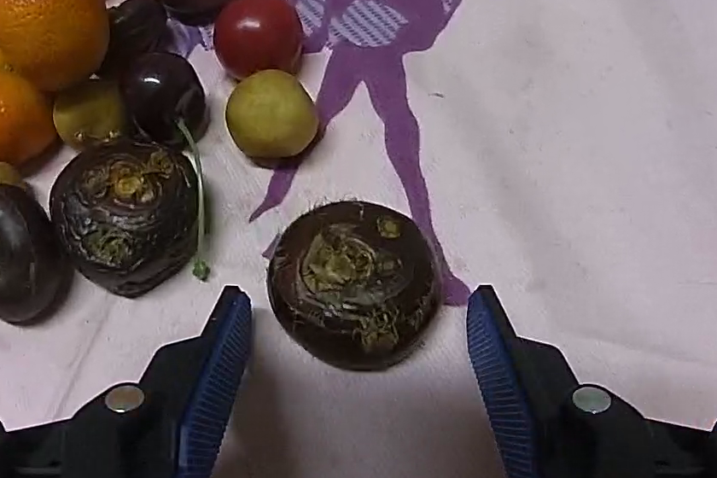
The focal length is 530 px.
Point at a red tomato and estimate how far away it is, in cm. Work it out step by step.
Location: (260, 32)
Edges: (213, 40), (302, 28)
Apparent size = √((302 - 213)² + (40 - 28)²) = 90 px
True size ≈ 2.9 cm
Distance from the camera = focal length × true size / apparent size = 530 × 2.9 / 90 = 17.1 cm
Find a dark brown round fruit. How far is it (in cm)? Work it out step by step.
Location: (355, 291)
Edges: (277, 244), (430, 321)
Apparent size = √((430 - 277)² + (321 - 244)²) = 171 px
True size ≈ 4.0 cm
Distance from the camera = focal length × true size / apparent size = 530 × 4.0 / 171 = 12.4 cm
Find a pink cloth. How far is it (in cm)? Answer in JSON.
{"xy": [592, 90], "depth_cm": 17.6}
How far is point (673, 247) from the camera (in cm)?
14.0
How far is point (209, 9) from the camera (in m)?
0.193
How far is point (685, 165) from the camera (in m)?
0.157
